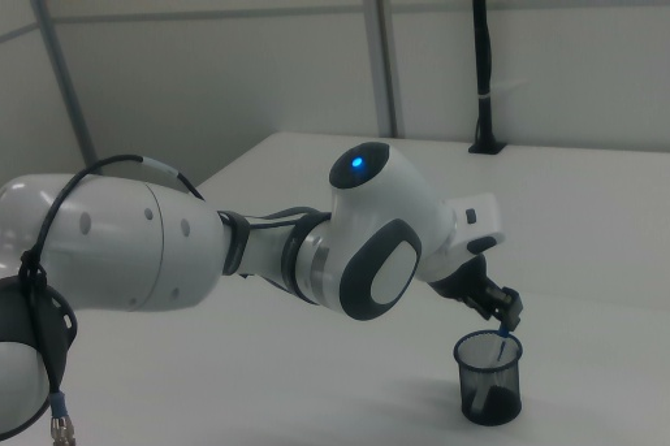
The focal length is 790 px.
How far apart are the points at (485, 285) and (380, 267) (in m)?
0.205
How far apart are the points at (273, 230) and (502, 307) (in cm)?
28.9
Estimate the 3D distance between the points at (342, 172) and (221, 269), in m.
0.189
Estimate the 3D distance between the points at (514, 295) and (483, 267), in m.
0.051
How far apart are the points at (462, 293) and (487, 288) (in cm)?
3.6
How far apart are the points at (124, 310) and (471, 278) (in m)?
0.428
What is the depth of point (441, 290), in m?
0.940
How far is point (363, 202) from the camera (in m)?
0.788
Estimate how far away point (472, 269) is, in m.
0.926
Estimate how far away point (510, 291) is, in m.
0.946
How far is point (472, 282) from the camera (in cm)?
93.5
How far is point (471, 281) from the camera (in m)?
0.933
